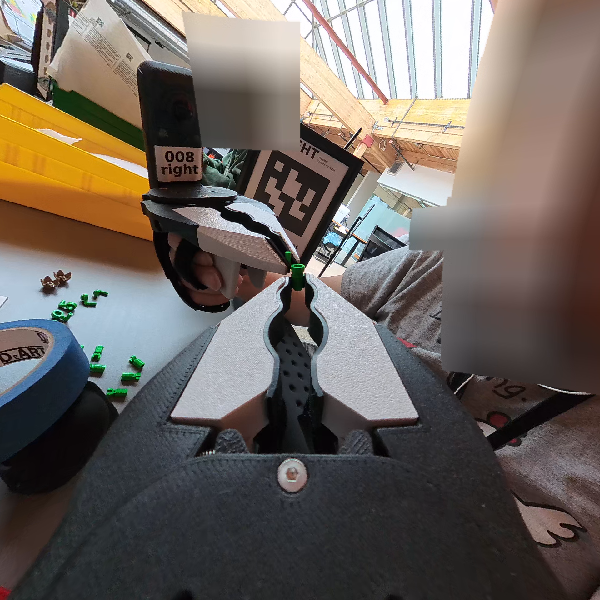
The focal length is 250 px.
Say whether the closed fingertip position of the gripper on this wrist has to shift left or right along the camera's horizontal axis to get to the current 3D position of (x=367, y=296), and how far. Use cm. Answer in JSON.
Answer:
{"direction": "right", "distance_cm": 11.3}

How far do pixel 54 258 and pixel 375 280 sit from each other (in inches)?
16.79

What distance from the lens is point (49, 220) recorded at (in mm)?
343

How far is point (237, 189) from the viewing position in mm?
615

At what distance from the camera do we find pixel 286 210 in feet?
2.071

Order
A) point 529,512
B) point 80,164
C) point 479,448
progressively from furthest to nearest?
point 80,164 > point 529,512 > point 479,448

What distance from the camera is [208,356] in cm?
8.3

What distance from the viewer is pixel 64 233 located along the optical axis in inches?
13.29

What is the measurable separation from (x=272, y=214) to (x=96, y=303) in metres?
0.218

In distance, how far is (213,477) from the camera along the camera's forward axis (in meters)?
0.050

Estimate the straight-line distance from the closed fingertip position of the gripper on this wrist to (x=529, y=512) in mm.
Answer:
301

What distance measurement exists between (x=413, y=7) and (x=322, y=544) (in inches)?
261.72

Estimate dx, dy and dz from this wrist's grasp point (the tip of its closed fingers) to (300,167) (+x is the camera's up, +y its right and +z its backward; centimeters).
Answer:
(29.4, 0.1, -43.5)

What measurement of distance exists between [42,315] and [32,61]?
1.031m

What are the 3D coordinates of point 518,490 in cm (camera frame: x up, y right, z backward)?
(-17.7, 20.2, -23.3)

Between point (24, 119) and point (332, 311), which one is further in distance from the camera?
point (24, 119)

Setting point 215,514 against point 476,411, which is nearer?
point 215,514

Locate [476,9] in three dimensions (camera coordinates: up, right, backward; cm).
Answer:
(417.1, 253.0, -361.1)

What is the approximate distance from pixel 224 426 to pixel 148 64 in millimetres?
230

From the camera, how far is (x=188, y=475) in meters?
0.050

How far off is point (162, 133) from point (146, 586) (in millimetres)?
246

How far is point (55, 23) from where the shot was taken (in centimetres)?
67.9

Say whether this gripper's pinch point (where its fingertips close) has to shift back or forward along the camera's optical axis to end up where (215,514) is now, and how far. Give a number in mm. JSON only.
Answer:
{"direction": "back", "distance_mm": 108}

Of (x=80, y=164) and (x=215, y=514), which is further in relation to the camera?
(x=80, y=164)

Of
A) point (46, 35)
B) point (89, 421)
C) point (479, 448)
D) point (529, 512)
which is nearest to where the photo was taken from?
point (479, 448)

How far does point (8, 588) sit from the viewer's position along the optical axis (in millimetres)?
113

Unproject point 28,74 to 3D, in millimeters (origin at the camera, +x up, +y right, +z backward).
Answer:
(613, -738, -685)
